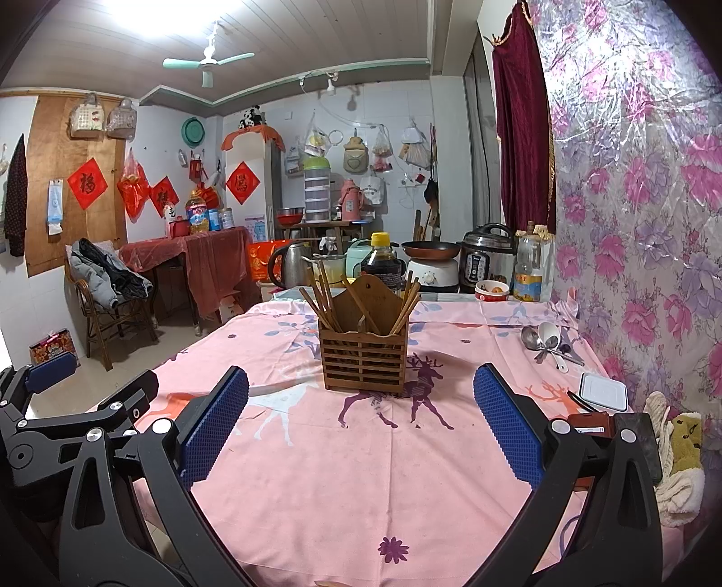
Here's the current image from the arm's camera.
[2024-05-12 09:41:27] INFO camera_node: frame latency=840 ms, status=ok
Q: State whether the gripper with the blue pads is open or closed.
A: The gripper is open.
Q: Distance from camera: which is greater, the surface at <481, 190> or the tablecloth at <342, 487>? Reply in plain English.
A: Between the surface at <481, 190> and the tablecloth at <342, 487>, the more distant from the lens is the surface at <481, 190>.
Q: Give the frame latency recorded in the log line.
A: 840 ms
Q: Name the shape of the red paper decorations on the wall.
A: Diamond-shaped
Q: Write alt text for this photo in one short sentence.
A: A robot gripper reaches over a table with a pink deer-print cloth and a wooden chopstick holder in a cluttered home kitchen.
